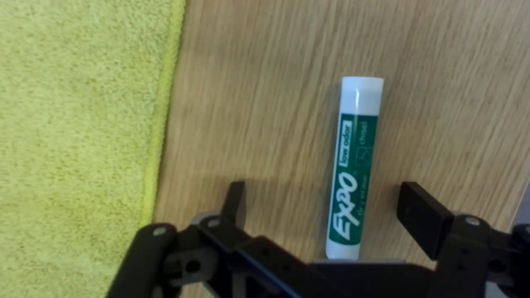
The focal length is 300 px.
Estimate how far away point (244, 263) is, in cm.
8.9
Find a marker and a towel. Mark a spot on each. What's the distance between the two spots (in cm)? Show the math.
Marker: at (355, 165), depth ≈ 14.1 cm
Towel: at (83, 124), depth ≈ 14.7 cm
Difference across the image ≈ 13.1 cm
Depth difference = 14.7 − 14.1 = 0.6 cm
Total distance = √(difference across the image² + depth difference²) = √(13.1² + 0.6²) = 13.1 cm
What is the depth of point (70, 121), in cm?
14.6
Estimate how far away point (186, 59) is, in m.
0.146
